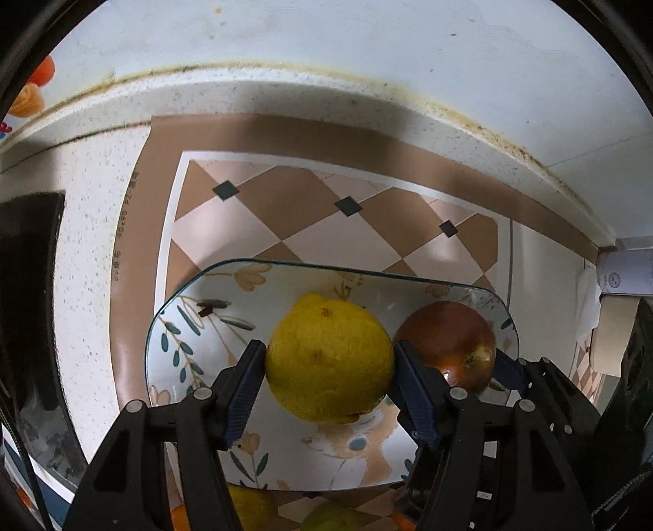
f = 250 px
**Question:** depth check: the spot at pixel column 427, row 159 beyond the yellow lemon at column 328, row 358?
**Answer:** Yes

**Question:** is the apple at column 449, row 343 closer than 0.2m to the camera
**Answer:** Yes

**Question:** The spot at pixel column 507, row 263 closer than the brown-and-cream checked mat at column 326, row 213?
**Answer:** No

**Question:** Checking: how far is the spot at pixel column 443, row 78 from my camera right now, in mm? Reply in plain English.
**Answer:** Along the camera's viewing axis, the spot at pixel column 443, row 78 is 104mm out.

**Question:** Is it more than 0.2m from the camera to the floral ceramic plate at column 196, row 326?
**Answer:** No

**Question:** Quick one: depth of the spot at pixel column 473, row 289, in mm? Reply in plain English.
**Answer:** The range from the camera to the spot at pixel column 473, row 289 is 146mm.

